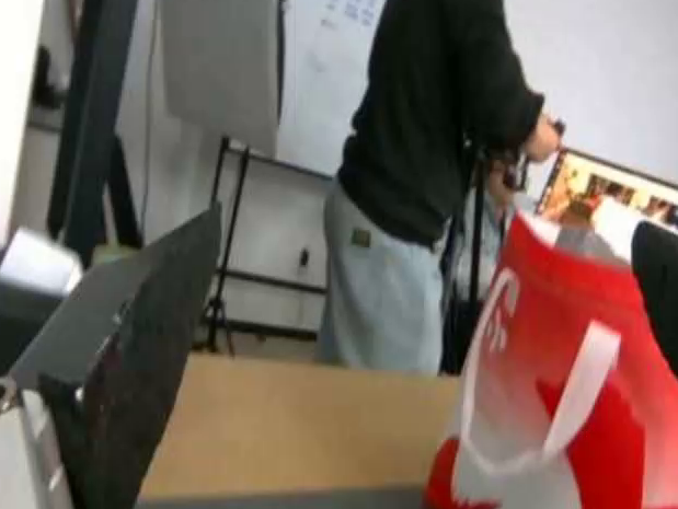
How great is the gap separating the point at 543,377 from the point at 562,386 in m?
0.020

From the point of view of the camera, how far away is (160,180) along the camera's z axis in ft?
8.821

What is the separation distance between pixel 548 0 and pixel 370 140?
2658 millimetres

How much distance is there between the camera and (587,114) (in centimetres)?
382.9

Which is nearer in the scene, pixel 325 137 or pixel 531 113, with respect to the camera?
pixel 531 113

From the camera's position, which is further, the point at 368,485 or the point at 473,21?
the point at 473,21

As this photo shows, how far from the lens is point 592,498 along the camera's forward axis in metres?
0.427

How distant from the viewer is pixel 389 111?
1344mm

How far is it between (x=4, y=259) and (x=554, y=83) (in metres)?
3.687

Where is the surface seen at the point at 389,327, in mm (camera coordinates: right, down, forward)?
(130, 139, 1346)

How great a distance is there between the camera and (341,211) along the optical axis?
4.728ft

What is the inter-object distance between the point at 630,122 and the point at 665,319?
15.074 ft

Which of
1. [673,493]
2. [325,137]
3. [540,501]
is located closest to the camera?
[673,493]

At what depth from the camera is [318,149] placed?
2907 mm

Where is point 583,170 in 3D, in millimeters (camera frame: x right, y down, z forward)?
(865, -224, 1815)

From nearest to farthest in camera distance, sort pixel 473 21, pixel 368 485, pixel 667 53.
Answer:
pixel 368 485 < pixel 473 21 < pixel 667 53

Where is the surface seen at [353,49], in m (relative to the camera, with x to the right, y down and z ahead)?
(0.081, -0.824, 2.850)

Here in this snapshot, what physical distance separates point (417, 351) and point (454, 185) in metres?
0.341

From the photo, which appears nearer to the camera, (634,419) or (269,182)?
(634,419)

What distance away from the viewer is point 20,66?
23.01 inches

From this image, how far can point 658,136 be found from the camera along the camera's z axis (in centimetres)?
420.3

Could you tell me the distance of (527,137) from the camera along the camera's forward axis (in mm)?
1272

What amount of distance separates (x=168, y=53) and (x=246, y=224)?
4.158 ft
